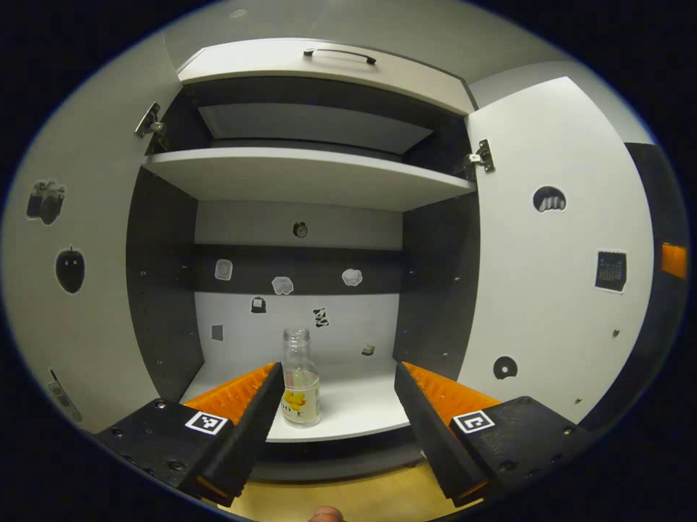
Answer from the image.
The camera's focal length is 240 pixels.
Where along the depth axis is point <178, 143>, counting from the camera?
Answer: 24.6 centimeters.
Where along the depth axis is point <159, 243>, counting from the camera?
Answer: 26.3 centimeters.
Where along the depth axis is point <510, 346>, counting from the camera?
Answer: 21.4 centimeters.
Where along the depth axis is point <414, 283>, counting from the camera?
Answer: 48.0 centimeters.
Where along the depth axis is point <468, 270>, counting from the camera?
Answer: 32.1 centimeters.
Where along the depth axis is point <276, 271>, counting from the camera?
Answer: 46.8 centimeters.
